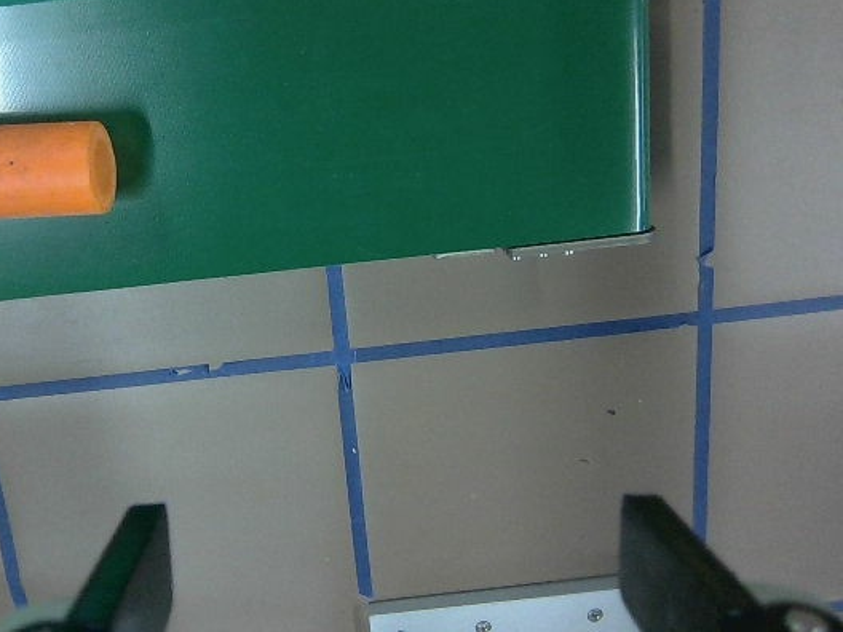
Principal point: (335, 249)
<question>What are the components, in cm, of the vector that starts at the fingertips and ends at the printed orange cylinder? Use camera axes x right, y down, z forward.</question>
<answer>[-16.7, -9.5, 19.1]</answer>
